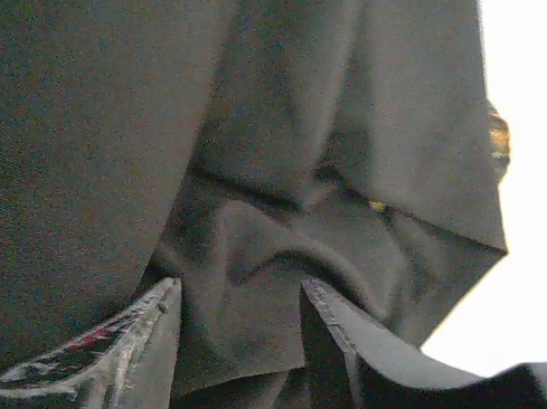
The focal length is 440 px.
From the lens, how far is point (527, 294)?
0.309 meters

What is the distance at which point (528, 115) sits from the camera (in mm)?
387

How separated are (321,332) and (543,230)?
0.969 feet

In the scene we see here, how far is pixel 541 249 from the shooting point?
32.5cm

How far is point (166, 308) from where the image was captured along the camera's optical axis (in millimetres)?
123

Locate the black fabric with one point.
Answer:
[252,183]

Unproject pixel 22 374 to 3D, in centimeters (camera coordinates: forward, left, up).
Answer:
(7.2, 4.4, -3.0)

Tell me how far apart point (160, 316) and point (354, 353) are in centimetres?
5.5

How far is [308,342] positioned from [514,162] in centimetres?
31.3

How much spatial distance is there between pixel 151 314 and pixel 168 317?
0.040 feet

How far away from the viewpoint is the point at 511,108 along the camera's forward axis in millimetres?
393

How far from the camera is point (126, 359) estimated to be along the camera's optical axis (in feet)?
0.276

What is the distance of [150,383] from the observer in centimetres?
10.1

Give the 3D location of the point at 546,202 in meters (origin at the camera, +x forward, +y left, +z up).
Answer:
(0.345, -0.209, 0.001)

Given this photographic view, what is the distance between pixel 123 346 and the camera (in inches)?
3.46
